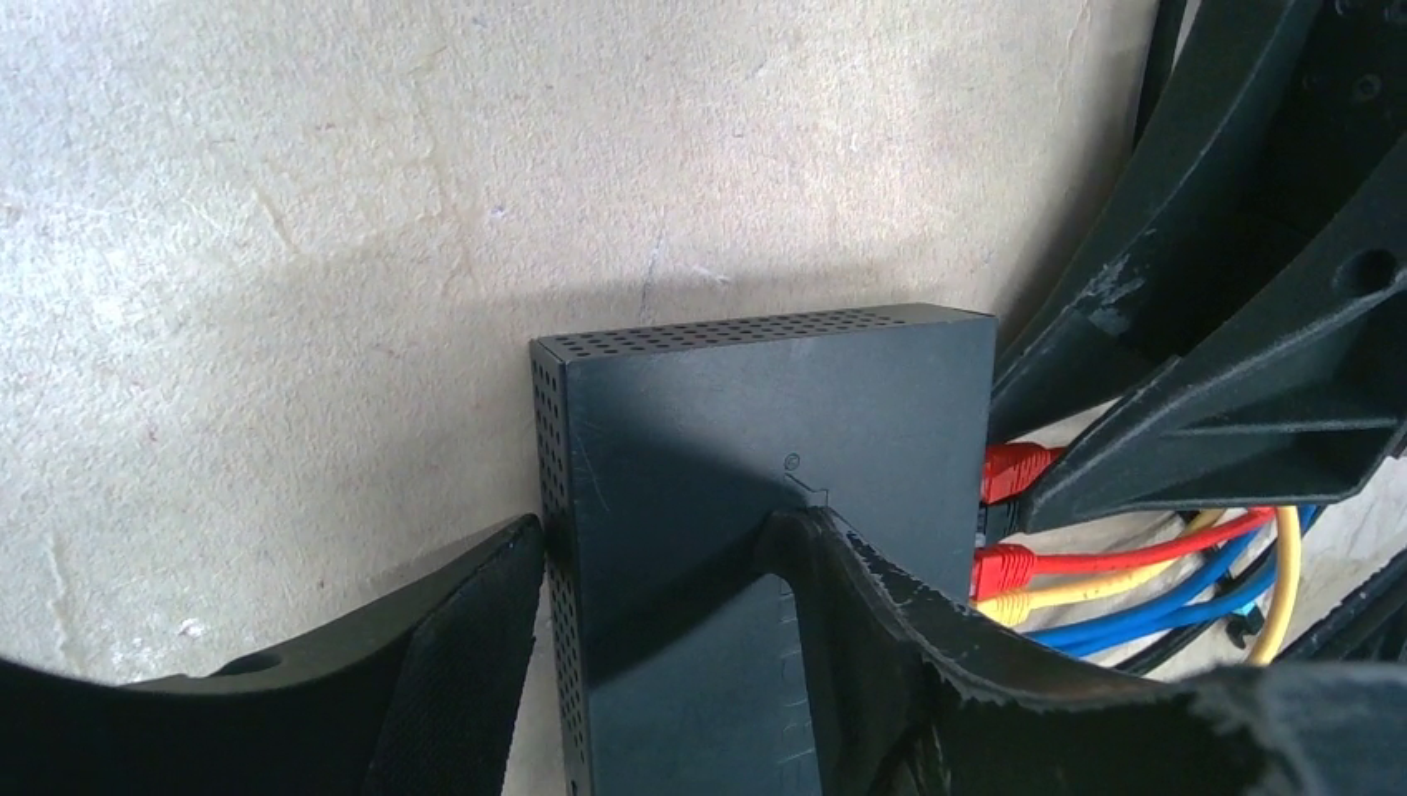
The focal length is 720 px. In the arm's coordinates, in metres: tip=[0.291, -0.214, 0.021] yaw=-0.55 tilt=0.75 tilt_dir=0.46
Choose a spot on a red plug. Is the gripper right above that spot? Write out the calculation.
Red plug: pixel (1017, 460)
Where the gripper would land: (676, 521)
Gap right in the image ≈ 0.093 m
Gap up in the image ≈ 0.003 m
Image right, in the arm's axes = (cos(yaw), sin(yaw)) = (cos(-0.55), sin(-0.55)) = (0.853, -0.523)
Image up, in the arm's axes = (-sin(yaw), cos(yaw)) = (0.523, 0.853)
Move = gap right × image right + gap up × image up = 0.093 × (0.853, -0.523) + 0.003 × (0.523, 0.853) = (0.081, -0.046) m
Goal = tip + move = (0.291, -0.214) + (0.081, -0.046) = (0.372, -0.260) m
Distance to move = √(0.081² + (-0.046)²) = 0.093 m
Lined up (within 0.02 m)? 0.093 ≥ 0.02, so no
